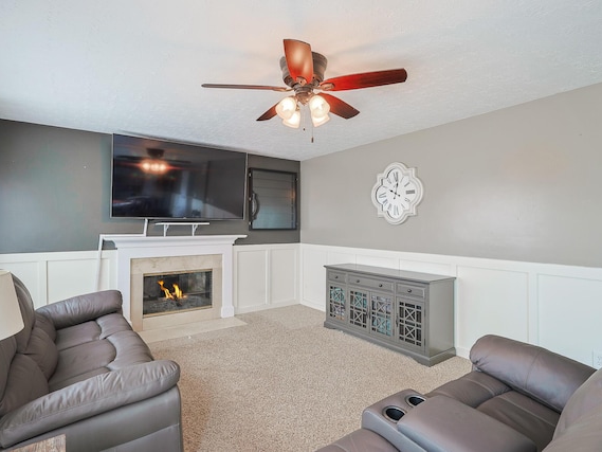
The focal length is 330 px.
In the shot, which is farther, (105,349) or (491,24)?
(105,349)

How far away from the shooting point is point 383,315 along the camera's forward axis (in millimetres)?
3540

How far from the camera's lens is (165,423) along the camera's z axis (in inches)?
63.1

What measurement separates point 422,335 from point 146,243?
333 centimetres

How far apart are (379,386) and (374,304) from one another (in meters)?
1.08

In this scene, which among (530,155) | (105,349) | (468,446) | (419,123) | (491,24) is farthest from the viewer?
(419,123)

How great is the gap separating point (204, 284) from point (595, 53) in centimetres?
460

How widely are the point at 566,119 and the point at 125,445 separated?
3.66 meters

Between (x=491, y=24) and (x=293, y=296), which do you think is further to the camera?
(x=293, y=296)

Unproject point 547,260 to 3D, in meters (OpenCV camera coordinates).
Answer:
(2.07, 0.29, 2.74)

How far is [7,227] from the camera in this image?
3.39m

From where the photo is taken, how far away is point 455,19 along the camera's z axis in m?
1.72

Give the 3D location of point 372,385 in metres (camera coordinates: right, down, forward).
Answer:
(0.59, 1.31, 2.68)

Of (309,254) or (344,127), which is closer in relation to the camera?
(344,127)

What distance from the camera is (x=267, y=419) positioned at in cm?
222

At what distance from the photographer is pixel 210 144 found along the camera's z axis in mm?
4354

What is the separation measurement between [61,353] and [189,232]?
2.42 metres

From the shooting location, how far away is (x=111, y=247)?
13.0 feet

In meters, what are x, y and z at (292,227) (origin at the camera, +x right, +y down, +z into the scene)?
(-0.14, 0.02, 5.45)

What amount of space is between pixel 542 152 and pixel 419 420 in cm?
262

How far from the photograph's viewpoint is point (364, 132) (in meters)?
3.77

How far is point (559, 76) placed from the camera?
235 centimetres

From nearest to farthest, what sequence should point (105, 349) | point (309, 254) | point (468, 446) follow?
point (468, 446) → point (105, 349) → point (309, 254)
